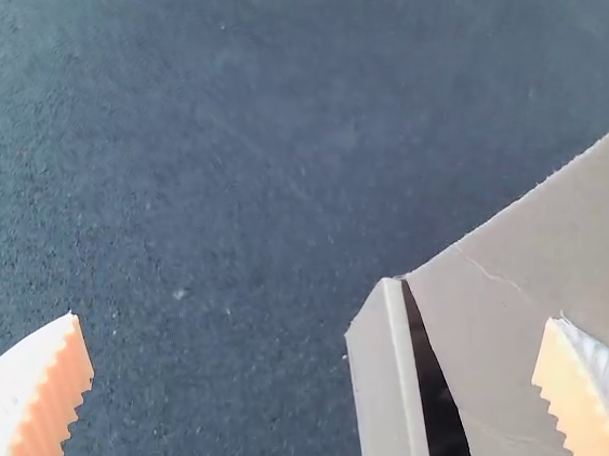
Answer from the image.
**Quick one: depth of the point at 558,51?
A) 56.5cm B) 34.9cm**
B

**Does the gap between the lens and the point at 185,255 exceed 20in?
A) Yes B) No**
B

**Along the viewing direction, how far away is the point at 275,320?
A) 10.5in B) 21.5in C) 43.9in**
A

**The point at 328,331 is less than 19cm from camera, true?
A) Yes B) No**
B

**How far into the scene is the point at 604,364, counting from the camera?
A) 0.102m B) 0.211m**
A

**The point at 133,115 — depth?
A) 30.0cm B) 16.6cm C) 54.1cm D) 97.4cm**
A

